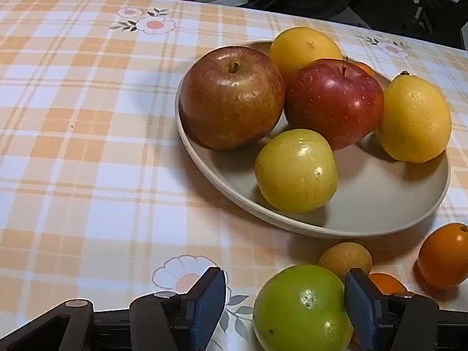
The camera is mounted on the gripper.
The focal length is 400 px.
Q1. Lowering the maximum range of a depth filter until one of the green fruit near (x=301, y=324) or the red apple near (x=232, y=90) is dropped, which goes first?
A1. the red apple

Q2. After the wrist spins the camera 180 degrees about its viewing axis, where does the plate near (x=382, y=195) appear, left or right?
A2. left

Q3. Is `depth(the green fruit near (x=301, y=324)) - depth(the red apple)` negative or positive?
A3. negative

